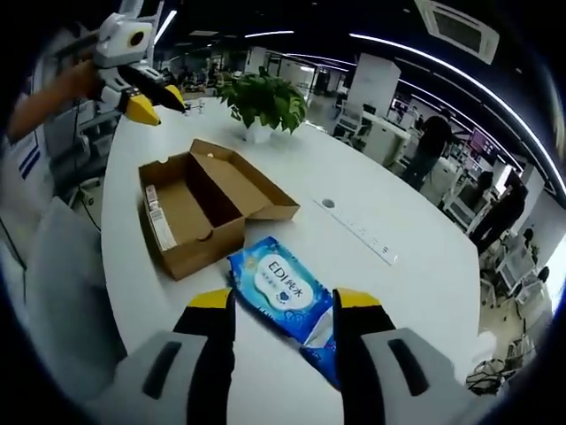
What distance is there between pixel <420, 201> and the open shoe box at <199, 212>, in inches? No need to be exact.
About 36 in

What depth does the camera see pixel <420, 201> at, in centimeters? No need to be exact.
About 71 cm

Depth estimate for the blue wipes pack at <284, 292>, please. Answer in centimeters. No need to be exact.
About 28 cm

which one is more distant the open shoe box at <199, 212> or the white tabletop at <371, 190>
The white tabletop

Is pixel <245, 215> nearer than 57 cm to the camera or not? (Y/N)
Y

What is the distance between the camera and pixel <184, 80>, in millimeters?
About 4336 mm

